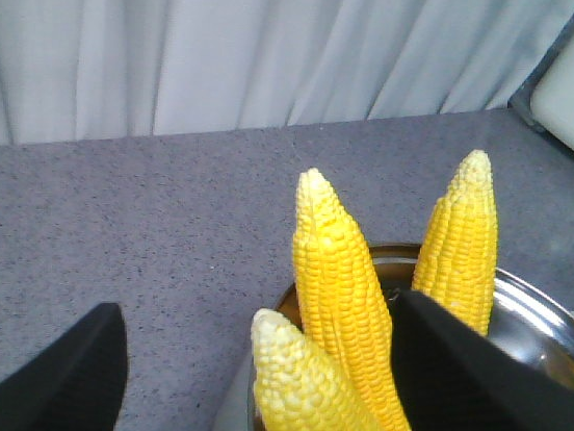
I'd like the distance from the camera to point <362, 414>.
23.0 cm.
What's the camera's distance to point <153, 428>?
36.4 cm.
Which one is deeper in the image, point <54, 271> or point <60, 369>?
Point <54, 271>.
